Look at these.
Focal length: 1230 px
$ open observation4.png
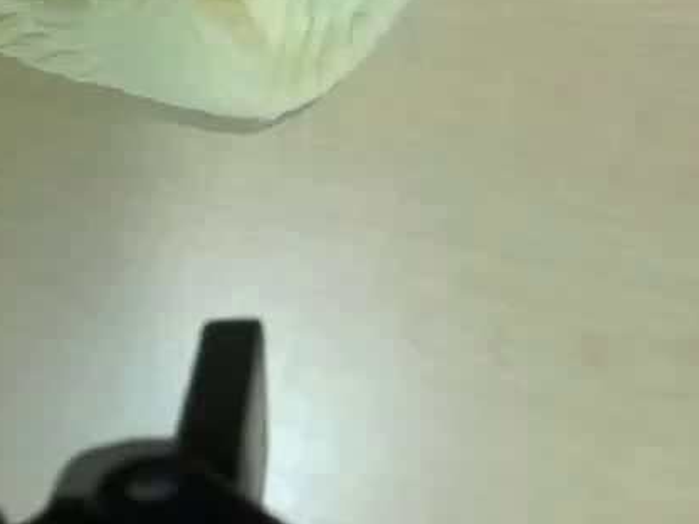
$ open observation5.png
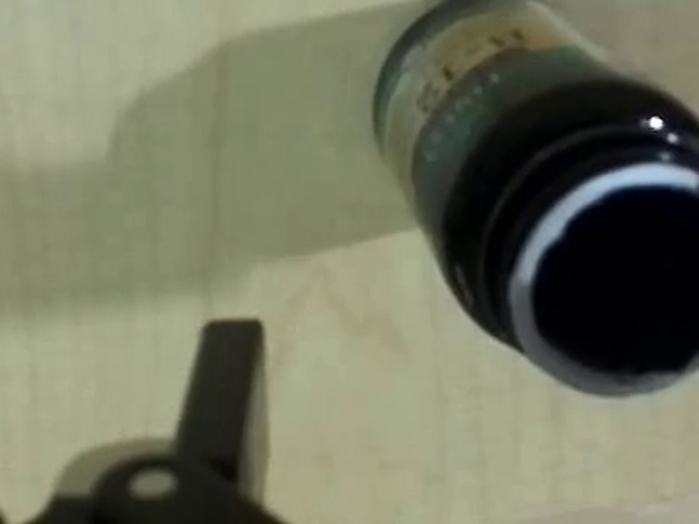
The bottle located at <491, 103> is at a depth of 20 centimeters.
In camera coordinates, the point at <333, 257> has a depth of 26 centimeters.
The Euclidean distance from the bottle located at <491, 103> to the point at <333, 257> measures 7 centimeters.
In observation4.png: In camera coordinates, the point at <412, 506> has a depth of 60 centimeters.
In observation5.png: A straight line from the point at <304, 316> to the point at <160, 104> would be 6 centimeters long.
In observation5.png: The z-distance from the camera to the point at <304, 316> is 27 centimeters.
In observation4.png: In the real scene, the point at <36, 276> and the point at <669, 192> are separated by 28 centimeters, point to point.
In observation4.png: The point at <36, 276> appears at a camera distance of 53 centimeters.
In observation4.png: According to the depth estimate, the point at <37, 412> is 55 centimeters from the camera.
